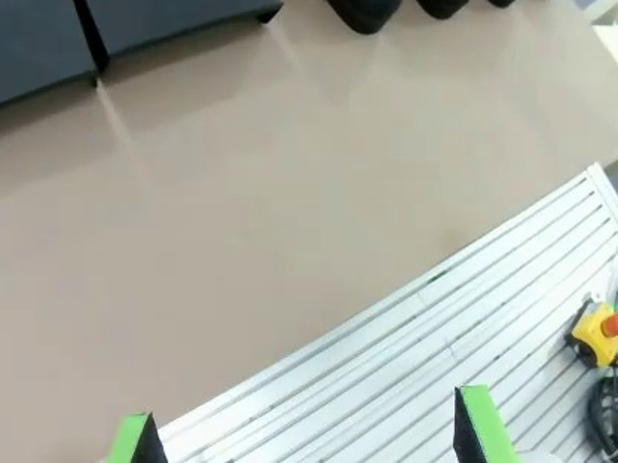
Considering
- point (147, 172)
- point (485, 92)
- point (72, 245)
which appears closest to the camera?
point (72, 245)

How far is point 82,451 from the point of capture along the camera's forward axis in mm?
428

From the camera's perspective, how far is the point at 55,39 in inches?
18.77

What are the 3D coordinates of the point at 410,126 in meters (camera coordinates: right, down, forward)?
(0.128, -0.133, 0.666)

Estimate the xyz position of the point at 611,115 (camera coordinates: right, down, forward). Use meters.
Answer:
(0.530, -0.210, 0.833)

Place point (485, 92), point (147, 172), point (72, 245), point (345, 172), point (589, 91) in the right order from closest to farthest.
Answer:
point (72, 245), point (147, 172), point (345, 172), point (485, 92), point (589, 91)

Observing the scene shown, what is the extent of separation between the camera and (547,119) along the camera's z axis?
2.509 ft

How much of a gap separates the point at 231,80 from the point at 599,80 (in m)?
0.672

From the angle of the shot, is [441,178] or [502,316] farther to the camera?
[502,316]

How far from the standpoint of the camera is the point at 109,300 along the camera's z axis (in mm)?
485

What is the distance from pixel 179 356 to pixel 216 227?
136 mm

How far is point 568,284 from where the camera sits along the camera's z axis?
842 mm

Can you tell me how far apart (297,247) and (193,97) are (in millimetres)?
206

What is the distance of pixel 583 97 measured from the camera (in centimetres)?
82.0

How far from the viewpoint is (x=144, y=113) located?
1.843 feet

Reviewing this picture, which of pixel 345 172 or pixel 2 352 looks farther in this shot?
pixel 345 172

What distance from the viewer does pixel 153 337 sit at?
0.486m

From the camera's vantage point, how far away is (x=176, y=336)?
0.493 m

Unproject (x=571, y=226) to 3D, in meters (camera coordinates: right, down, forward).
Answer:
(0.468, -0.013, 0.888)

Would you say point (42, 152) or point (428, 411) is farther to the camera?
point (428, 411)

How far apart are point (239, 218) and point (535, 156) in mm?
442

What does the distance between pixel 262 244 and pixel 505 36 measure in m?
0.558

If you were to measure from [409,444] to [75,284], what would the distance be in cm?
46.4
